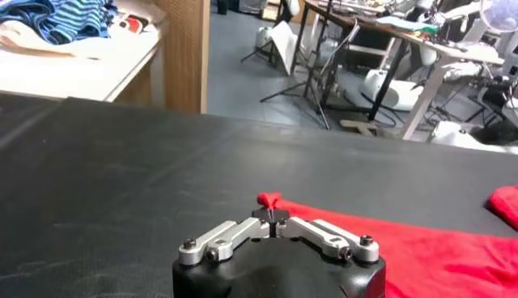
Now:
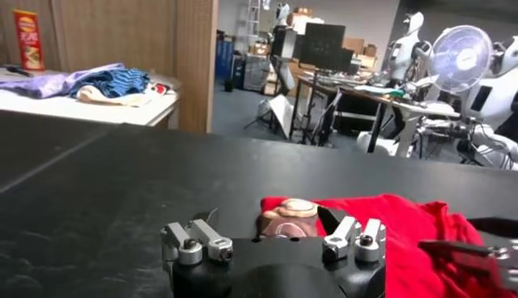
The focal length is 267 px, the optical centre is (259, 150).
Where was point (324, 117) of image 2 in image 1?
[335, 55]
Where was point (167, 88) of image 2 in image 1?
[145, 23]
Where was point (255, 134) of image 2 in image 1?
[252, 70]
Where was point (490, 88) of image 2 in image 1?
out of view
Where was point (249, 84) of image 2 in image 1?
[245, 6]
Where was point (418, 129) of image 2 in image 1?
[444, 75]
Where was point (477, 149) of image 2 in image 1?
[509, 102]
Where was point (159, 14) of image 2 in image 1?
out of view
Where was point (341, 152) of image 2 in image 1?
[405, 147]
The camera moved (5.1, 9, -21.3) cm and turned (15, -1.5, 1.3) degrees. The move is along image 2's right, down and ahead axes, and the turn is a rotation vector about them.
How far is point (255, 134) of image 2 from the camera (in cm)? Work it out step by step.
Match in image 1: (252, 70)
Lens distortion: small
Corrected for the turn = (252, 70) rotated by (-15, 1.5, -1.3) degrees = (258, 142)
Parallax in y = 142 − 134 = 8 px, too small to triangulate
Depth ≈ 325.5 cm
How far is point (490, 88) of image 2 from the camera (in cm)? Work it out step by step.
Match in image 1: out of view, so can't triangulate
Depth ≈ 165.7 cm
